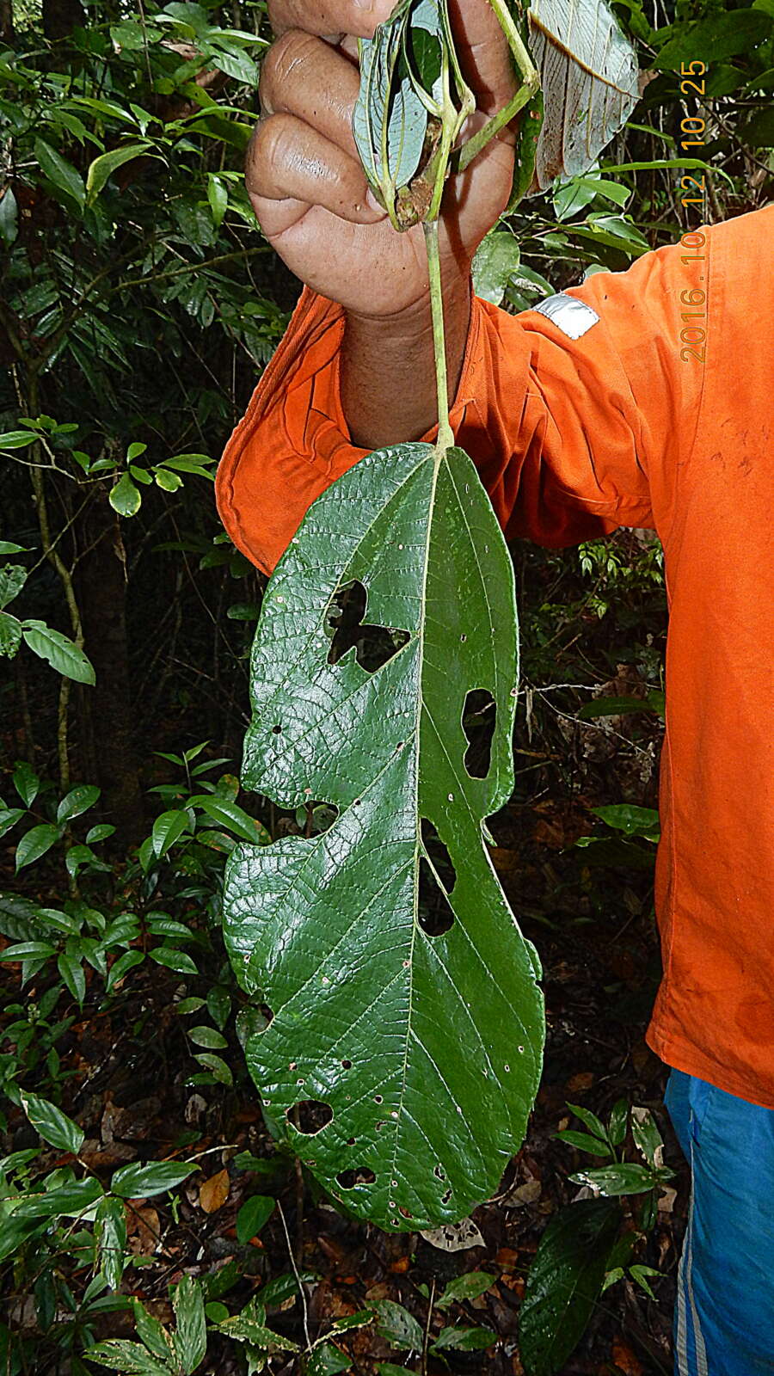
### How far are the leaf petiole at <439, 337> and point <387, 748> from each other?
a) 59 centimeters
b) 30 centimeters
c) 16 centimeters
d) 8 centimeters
c) 16 centimeters

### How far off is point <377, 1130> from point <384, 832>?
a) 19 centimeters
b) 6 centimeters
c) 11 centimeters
c) 11 centimeters

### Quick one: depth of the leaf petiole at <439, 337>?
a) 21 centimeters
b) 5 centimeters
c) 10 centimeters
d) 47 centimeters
d) 47 centimeters

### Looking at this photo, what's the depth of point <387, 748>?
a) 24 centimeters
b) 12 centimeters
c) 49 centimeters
c) 49 centimeters

